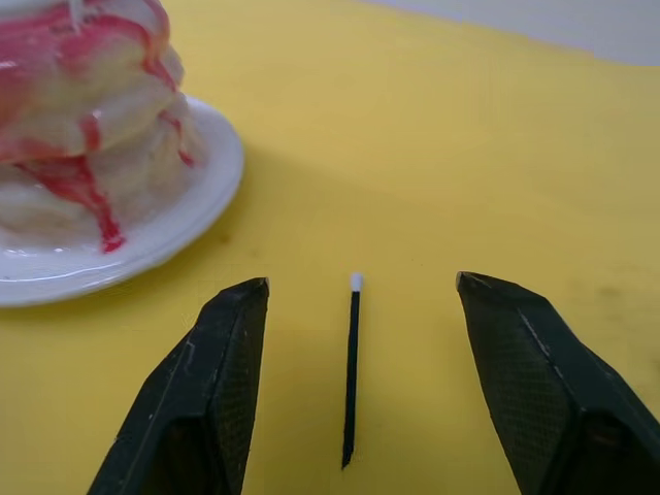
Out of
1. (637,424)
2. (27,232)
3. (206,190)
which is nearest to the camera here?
(637,424)

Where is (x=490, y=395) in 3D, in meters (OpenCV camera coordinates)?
(0.033, 0.030, 0.082)

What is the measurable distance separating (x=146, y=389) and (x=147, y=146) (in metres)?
0.086

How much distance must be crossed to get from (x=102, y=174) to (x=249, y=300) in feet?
0.222

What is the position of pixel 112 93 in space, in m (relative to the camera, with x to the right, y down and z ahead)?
(-0.058, -0.042, 0.109)

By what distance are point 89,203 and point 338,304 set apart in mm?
80

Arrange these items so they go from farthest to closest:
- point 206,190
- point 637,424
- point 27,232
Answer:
1. point 206,190
2. point 27,232
3. point 637,424

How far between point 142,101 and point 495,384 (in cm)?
11.7

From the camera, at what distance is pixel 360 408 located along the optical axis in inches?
4.08

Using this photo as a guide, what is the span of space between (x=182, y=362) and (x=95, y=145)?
0.244 ft

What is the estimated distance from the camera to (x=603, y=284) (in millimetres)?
136

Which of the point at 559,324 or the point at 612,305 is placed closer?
the point at 559,324

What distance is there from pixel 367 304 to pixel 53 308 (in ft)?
0.329

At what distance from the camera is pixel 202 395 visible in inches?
2.37

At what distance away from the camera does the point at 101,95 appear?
106 millimetres

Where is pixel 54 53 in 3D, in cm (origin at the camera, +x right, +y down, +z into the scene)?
(-6.5, -4.7, 9.5)

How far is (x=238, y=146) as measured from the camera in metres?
0.168

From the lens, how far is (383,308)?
0.413ft

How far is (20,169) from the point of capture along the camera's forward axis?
106mm

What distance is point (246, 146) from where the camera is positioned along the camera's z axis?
187mm

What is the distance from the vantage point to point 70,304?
0.424 ft

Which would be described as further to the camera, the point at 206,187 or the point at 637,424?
the point at 206,187
